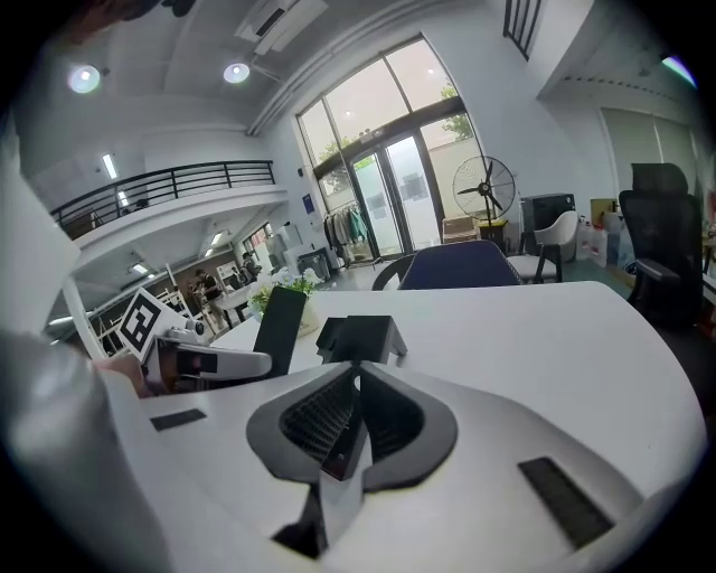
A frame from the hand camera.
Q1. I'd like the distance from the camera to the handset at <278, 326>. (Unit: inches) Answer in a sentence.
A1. The z-distance from the camera to the handset at <278, 326> is 6.9 in.

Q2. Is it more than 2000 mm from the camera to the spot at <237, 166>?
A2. Yes

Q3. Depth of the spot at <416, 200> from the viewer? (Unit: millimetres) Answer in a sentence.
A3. From the lens, the spot at <416, 200> is about 2966 mm away.

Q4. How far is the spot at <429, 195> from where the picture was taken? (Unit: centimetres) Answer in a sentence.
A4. The distance between the lens and the spot at <429, 195> is 279.8 cm.

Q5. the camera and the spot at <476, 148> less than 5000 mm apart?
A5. Yes

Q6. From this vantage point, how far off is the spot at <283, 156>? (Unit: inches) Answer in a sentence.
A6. From the viewpoint of this photo, the spot at <283, 156> is 145.9 in away.

